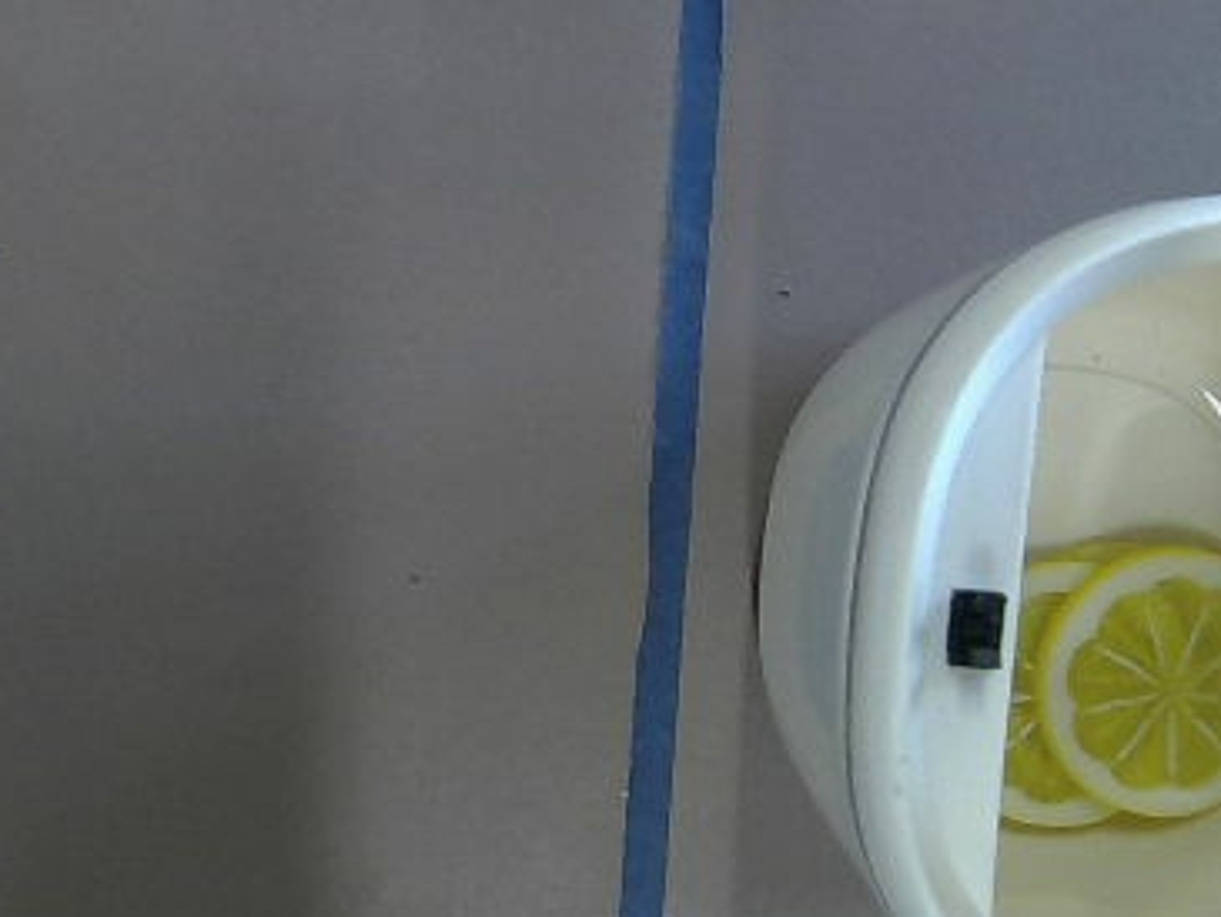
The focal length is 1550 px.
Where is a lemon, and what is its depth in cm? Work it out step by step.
Location: (1165, 657)
Edges: (1164, 547), (1164, 814)
Size in the image = 814 - 547 = 267 px
True size ≈ 6.1 cm
Distance = focal length × true size / size in the image = 1550 × 6.1 / 267 = 35.4 cm
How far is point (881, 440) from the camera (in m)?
0.231
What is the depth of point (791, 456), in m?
0.333
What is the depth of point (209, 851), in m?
0.371
